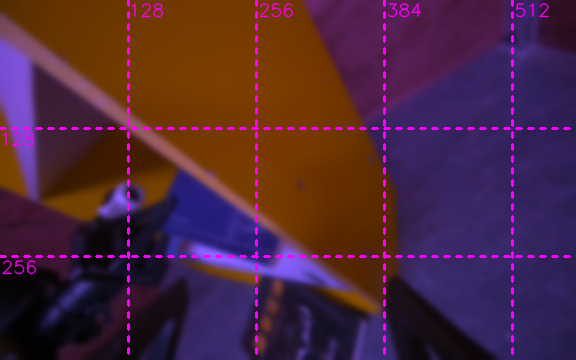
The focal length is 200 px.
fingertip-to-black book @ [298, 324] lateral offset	2.6 cm to the right
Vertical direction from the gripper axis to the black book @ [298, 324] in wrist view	down
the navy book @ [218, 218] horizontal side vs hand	left
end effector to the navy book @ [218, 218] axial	11.1 cm
